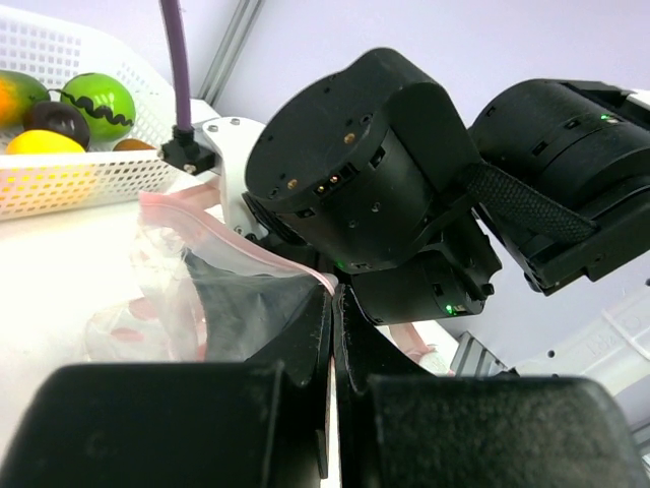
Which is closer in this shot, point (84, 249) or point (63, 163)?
point (63, 163)

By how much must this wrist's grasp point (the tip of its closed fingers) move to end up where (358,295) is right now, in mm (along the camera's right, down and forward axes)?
(12, 4, 30)

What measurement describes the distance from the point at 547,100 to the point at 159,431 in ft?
0.618

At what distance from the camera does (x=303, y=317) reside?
11.0 centimetres

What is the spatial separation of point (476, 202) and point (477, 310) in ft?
0.179

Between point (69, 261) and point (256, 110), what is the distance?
21.33 inches

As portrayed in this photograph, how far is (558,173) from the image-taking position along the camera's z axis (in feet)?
0.479

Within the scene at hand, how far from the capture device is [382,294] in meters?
0.175

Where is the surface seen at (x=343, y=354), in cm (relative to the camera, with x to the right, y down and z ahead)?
(0.3, 2.3, 8.5)

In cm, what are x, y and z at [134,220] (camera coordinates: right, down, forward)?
(-23.1, -2.9, 46.7)

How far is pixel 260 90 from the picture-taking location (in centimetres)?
80.7

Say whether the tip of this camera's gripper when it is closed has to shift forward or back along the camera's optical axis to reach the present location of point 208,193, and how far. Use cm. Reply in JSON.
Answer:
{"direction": "forward", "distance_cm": 5.6}

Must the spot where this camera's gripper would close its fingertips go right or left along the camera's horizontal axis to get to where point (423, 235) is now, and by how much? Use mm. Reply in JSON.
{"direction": "right", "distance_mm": 32}

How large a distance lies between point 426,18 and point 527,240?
2.001 ft

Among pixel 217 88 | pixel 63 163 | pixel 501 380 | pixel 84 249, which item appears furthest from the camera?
pixel 217 88

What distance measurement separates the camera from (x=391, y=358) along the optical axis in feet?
0.273

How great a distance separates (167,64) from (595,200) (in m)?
0.774

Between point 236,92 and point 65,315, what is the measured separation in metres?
0.626

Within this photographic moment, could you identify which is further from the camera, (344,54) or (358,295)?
(344,54)

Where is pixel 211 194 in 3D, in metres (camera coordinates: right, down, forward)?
(-0.062, -0.026, 0.207)

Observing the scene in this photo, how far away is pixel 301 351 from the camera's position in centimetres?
8.6

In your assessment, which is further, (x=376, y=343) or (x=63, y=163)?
(x=63, y=163)

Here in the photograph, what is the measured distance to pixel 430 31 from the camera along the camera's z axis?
2.080 ft

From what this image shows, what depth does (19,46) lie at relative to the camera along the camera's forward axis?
0.469 metres

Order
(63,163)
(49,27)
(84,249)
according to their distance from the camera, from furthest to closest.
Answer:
(49,27), (84,249), (63,163)

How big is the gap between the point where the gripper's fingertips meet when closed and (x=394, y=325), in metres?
0.056

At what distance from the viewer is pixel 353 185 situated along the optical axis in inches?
4.60
